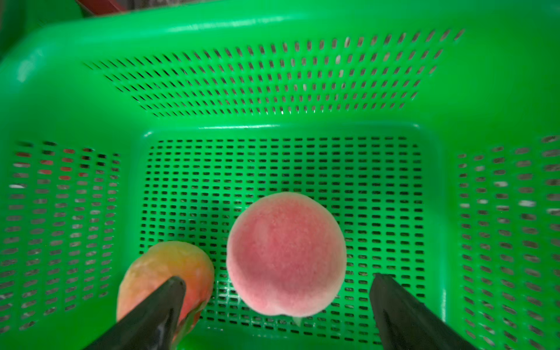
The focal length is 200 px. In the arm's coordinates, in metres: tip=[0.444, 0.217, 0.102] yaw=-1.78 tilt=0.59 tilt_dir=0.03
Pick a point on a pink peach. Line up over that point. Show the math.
Pink peach: at (286, 255)
Spot straight below the gripper: (284, 274)
Error right in the picture ≈ 0.001 m
Error up in the picture ≈ 0.010 m
Picture right, in the arm's axes = (cos(yaw), sin(yaw)) = (cos(-1.78), sin(-1.78)) = (-0.208, -0.978)
Picture up, in the arm's axes = (-sin(yaw), cos(yaw)) = (0.978, -0.208)
Move = error right × picture right + error up × picture up = 0.001 × (-0.208, -0.978) + 0.010 × (0.978, -0.208) = (0.010, -0.003) m
Goal = tip + move = (0.444, 0.217) + (0.010, -0.003) = (0.454, 0.214) m
Length of the move = √(0.010² + (-0.003)²) = 0.010 m
Lined up before the move (within 0.02 m)? 0.010 < 0.02, so yes
